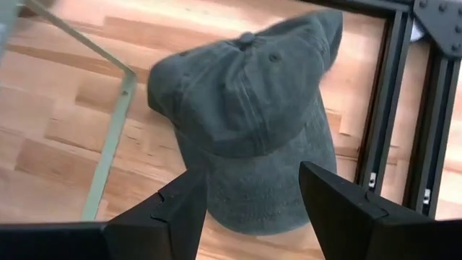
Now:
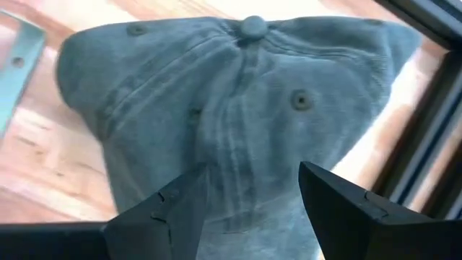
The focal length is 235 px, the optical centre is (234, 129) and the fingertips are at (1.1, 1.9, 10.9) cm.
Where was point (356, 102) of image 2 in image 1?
[304, 49]
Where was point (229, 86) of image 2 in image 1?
[238, 67]
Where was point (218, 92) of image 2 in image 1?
[232, 70]
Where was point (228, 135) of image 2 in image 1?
[241, 85]
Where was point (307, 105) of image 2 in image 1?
[278, 59]
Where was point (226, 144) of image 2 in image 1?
[240, 89]
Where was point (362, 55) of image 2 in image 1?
[303, 28]
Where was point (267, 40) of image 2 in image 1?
[255, 42]
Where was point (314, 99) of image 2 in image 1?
[280, 55]
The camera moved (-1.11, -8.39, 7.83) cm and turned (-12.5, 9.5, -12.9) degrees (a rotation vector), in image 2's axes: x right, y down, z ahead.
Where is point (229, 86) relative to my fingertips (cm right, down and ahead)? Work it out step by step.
In image 1: (238, 67)
Lens distortion: small
Corrected for the turn = (238, 67) rotated by (12.5, -9.5, 12.9) degrees = (219, 6)
Disparity in y = 6 - 86 = -80 px
Pixels from centre = 6 - 129 = -123 px
Depth = (focal length * move down - pixels from centre * move ahead) / disparity = (235 * (-8.39) - (-123) * 7.83) / (-80) = (-1971.65 - (-963.09)) / (-80) = -1008.56 / (-80) = 12.6 cm
Right of the camera = (x - centre x) * depth / focal length = (229 - 234) * 12.6 / 235 = -0.3 cm
Down from the camera = (y - centre y) * depth / focal length = (86 - 129) * 12.6 / 235 = -2.3 cm
Offset = (right, down, depth) - fingertips = (-0.3, -2.3, 12.6) - (1.1, 1.9, 10.9) = (-1.4, -4.2, 1.7) cm
Between the fingers? no
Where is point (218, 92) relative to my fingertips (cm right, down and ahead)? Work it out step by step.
In image 1: (232, 70)
Lens distortion: small
Corrected for the turn = (232, 70) rotated by (12.5, -9.5, 12.9) degrees = (212, 7)
Disparity in y = 7 - 92 = -85 px
Pixels from centre = 7 - 129 = -122 px
Depth = (focal length * move down - pixels from centre * move ahead) / disparity = (235 * (-8.39) - (-122) * 7.83) / (-85) = (-1971.65 - (-955.26)) / (-85) = -1016.39 / (-85) = 12.0 cm
Right of the camera = (x - centre x) * depth / focal length = (218 - 234) * 12.0 / 235 = -0.8 cm
Down from the camera = (y - centre y) * depth / focal length = (92 - 129) * 12.0 / 235 = -1.9 cm
Offset = (right, down, depth) - fingertips = (-0.8, -1.9, 12.0) - (1.1, 1.9, 10.9) = (-1.9, -3.8, 1.1) cm
Between the fingers? no
